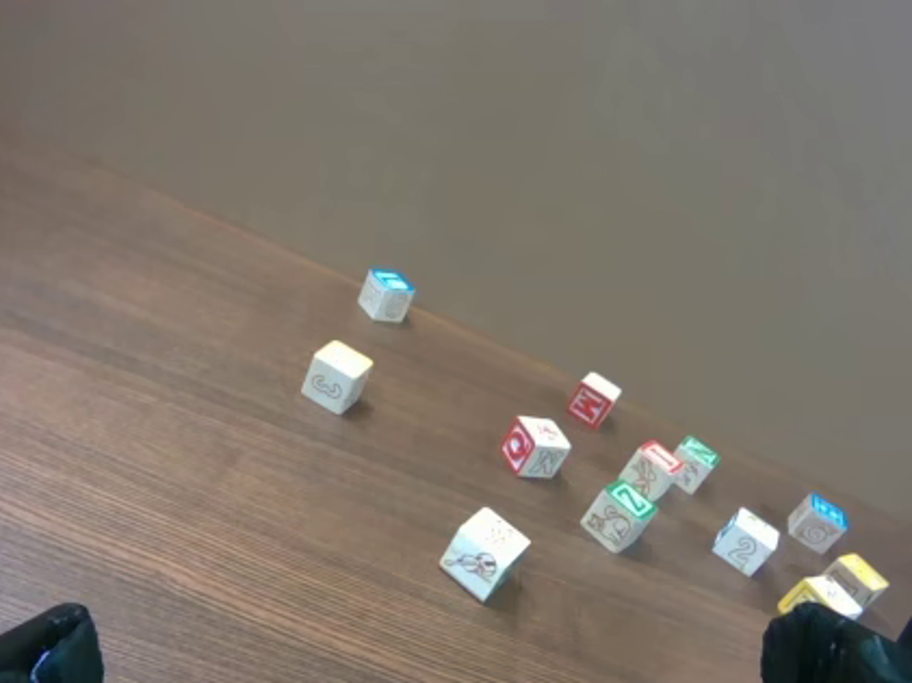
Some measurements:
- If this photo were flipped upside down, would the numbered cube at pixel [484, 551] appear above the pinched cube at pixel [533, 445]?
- yes
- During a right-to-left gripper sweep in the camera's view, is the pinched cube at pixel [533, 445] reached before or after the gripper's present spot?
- before
